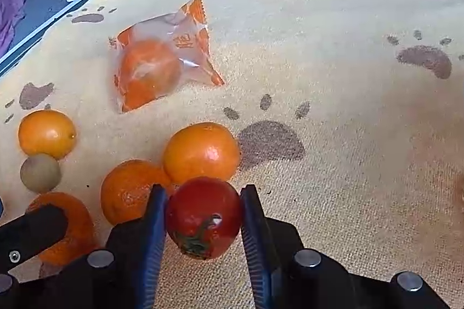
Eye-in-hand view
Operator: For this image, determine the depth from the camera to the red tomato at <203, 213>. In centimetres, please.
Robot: 11
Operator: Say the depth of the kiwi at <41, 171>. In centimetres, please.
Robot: 20
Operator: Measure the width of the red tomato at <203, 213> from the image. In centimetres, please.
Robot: 3
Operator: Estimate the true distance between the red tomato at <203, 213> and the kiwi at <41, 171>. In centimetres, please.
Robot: 14
